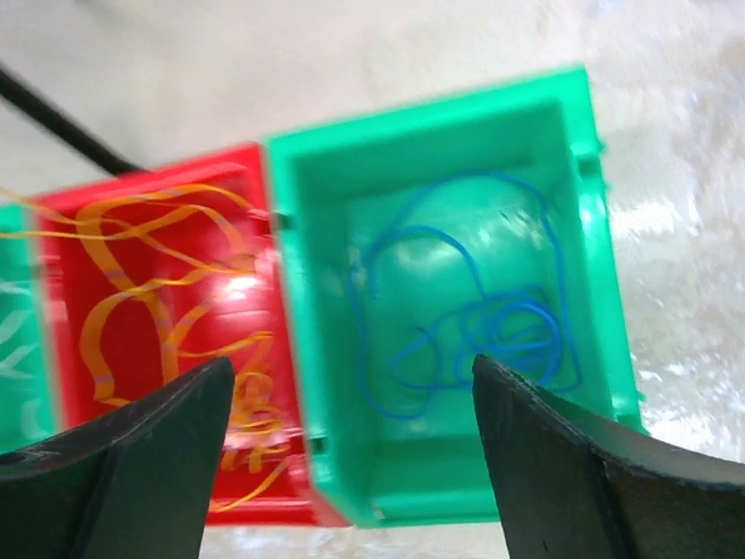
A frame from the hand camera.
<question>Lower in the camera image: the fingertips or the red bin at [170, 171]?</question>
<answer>the fingertips</answer>
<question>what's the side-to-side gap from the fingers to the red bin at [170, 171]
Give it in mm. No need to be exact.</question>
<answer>left by 76</answer>
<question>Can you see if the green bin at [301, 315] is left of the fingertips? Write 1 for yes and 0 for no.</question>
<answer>1</answer>
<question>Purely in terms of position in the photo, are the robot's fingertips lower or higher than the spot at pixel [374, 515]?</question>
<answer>higher</answer>
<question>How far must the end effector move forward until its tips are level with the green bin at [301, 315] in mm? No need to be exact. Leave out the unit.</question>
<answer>40</answer>
